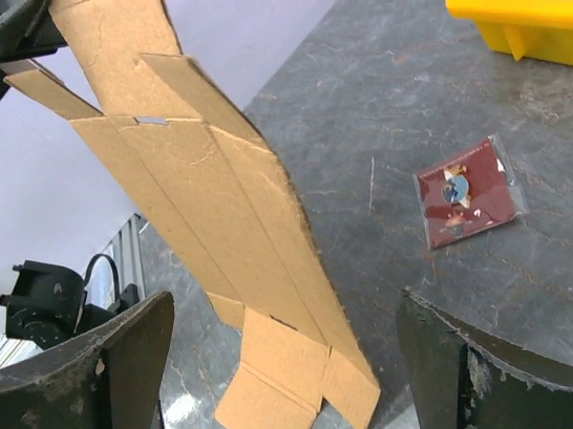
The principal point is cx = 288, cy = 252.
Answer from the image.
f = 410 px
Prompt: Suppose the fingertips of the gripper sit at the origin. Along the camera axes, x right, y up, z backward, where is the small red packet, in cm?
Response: (13.2, 6.0, -14.3)

